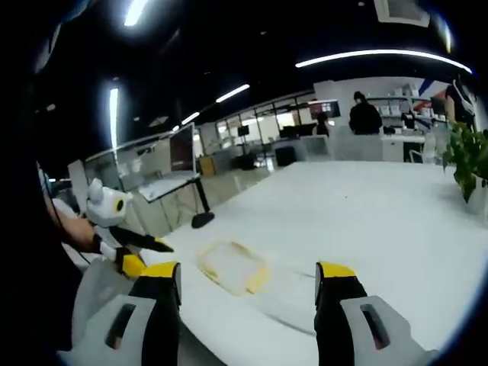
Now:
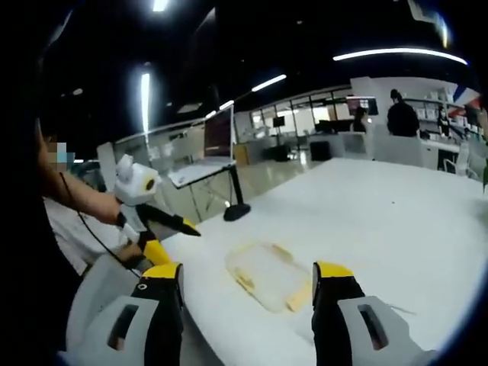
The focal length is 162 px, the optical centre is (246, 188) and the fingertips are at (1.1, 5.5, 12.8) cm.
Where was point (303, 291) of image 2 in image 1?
[261, 277]
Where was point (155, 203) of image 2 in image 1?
[127, 225]
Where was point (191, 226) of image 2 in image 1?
[161, 242]
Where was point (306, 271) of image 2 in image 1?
[263, 262]
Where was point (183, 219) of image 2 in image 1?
[154, 237]
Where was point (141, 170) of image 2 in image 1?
[110, 192]
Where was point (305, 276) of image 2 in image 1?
[262, 265]
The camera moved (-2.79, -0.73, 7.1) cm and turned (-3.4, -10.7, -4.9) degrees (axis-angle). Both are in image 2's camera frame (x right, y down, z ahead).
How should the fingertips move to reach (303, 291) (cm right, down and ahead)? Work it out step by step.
In image 1: (261, 277)
Lens distortion: too large to triangulate
Depth: about 22.3 cm
Right of the camera: about 9.7 cm
Down from the camera: about 17.7 cm
Offset = (right, down, depth) - fingertips = (9.7, 17.7, 22.3) - (1.1, 5.5, 12.8) = (8.6, 12.2, 9.5) cm
Between the fingers? no
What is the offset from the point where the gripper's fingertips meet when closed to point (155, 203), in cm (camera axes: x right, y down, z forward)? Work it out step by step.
In image 1: (127, 225)
Lens distortion: too large to triangulate
Depth: about 28.7 cm
Right of the camera: about -18.2 cm
Down from the camera: about 3.2 cm
Offset = (right, down, depth) - fingertips = (-18.2, 3.2, 28.7) - (1.1, 5.5, 12.8) = (-19.3, -2.3, 15.9) cm
Between the fingers? no
